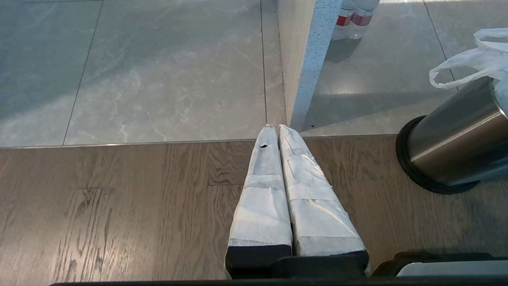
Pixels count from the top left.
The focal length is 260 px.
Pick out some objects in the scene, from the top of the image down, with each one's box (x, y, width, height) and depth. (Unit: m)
1. clear plastic bottle: [348, 0, 32, 39], 0.789 m
2. clear plastic bottle: [332, 0, 24, 41], 0.866 m
3. white plastic bag: [429, 28, 79, 61], 0.464 m
4. metal trash can: [396, 77, 112, 117], 0.523 m

